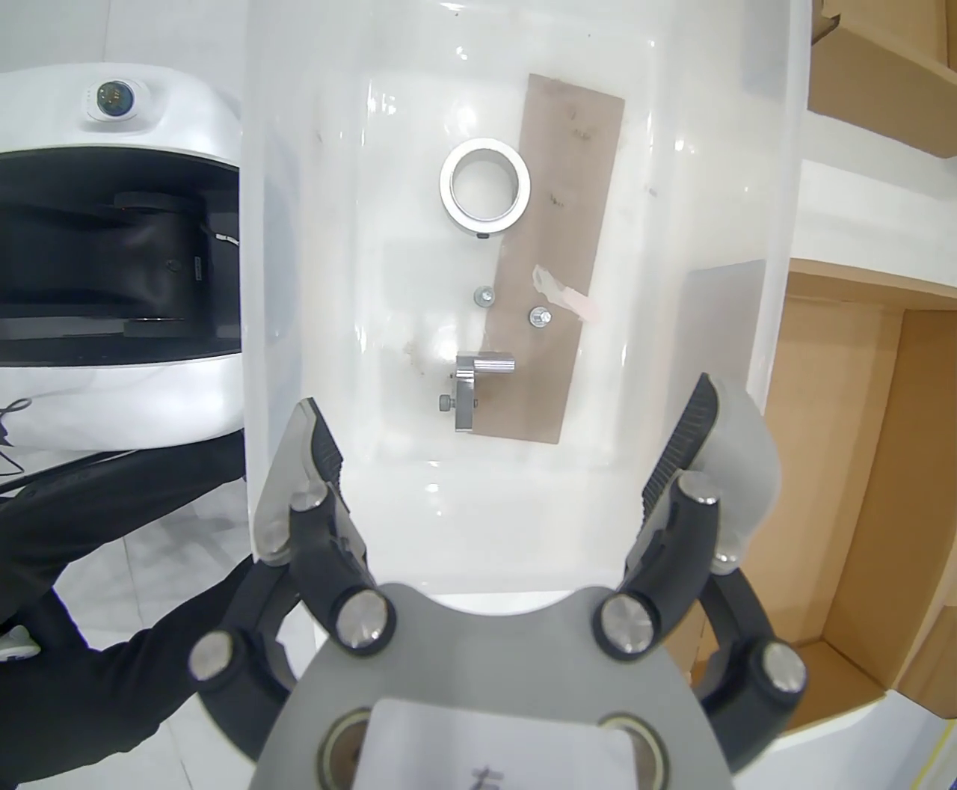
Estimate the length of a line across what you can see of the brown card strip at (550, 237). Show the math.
Actual span ≈ 21.5 cm
Edge pixels: (515, 438), (577, 86)
Span in pixels = √((577 − 515)² + (438 − 86)²) = 357 px
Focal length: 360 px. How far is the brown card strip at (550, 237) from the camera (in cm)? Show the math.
Depth = focal length × actual span ÷ span in pixels = 360 × 21.5 ÷ 357 = 21.7 cm
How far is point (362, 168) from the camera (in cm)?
19.5
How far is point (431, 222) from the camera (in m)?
0.205
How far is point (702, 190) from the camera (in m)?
0.227
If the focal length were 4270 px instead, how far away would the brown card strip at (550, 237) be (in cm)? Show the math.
Depth = focal length × actual span ÷ span in pixels = 4270 × 21.5 ÷ 357 = 257.2 cm
